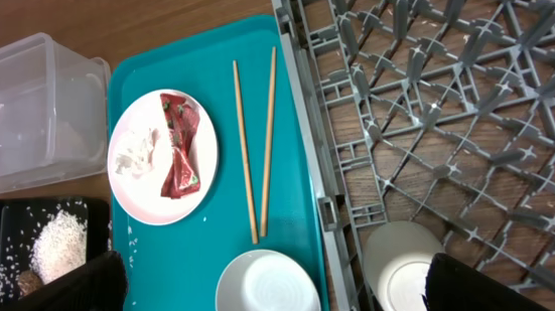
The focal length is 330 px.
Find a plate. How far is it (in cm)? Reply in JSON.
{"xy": [155, 210], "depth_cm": 45.4}
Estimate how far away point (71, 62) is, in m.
0.461
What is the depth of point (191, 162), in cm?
43.0
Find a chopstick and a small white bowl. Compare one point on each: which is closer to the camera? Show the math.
Chopstick: at (236, 78), depth: about 43.7 cm
Small white bowl: at (268, 301), depth: about 38.9 cm
Comparison: 38.9 < 43.7
Answer: small white bowl
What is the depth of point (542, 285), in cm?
28.8
